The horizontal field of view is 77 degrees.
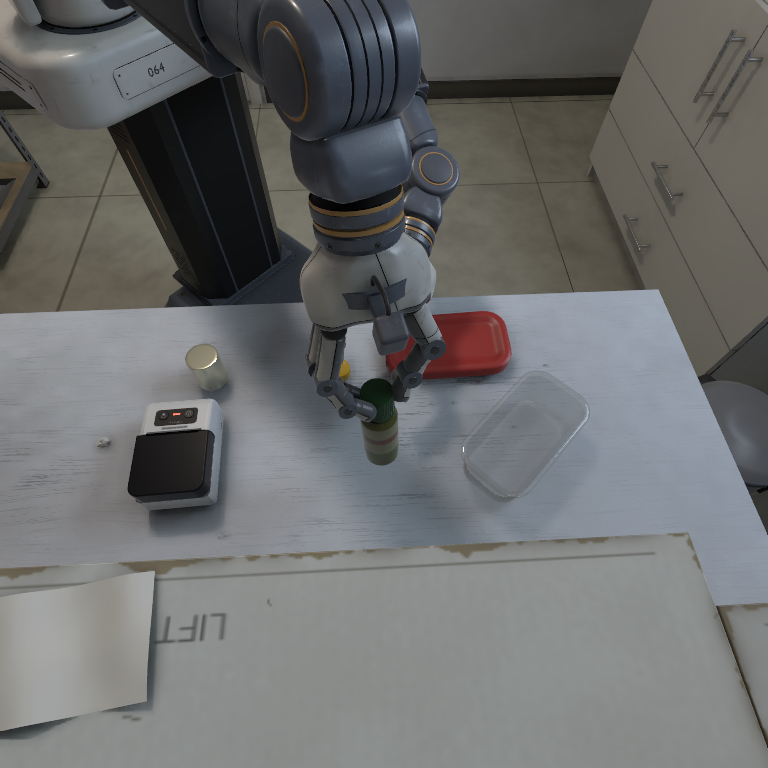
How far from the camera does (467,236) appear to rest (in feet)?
6.100

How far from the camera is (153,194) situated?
1.062m

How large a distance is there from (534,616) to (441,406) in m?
0.511

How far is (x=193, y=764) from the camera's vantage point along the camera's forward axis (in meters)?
0.111

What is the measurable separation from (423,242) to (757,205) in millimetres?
1053

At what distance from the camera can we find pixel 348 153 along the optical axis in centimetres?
25.9

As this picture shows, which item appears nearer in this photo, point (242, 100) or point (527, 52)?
point (242, 100)

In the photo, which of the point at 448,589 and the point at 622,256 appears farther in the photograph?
the point at 622,256

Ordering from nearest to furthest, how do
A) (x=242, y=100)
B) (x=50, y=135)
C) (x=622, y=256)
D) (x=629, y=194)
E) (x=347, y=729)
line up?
(x=347, y=729) < (x=242, y=100) < (x=629, y=194) < (x=622, y=256) < (x=50, y=135)

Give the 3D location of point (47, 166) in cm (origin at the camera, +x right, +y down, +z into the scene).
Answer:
(-143.4, -92.7, 206.3)

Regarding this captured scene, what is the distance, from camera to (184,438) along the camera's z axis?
0.548 metres

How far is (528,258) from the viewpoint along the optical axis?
5.911 ft

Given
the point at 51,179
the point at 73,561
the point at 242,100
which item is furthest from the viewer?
the point at 51,179

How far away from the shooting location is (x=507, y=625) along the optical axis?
126 millimetres

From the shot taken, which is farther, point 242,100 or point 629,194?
point 629,194

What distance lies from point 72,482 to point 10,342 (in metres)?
0.257

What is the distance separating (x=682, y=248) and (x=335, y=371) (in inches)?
57.21

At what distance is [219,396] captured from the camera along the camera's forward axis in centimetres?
64.2

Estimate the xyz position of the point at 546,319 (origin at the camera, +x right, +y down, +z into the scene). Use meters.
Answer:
(0.238, -0.095, 0.710)

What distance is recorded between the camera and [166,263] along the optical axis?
1.781 m

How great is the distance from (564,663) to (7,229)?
7.407ft

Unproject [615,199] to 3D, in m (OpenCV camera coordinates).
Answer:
(0.855, -0.682, 1.788)

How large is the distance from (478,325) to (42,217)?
78.77 inches
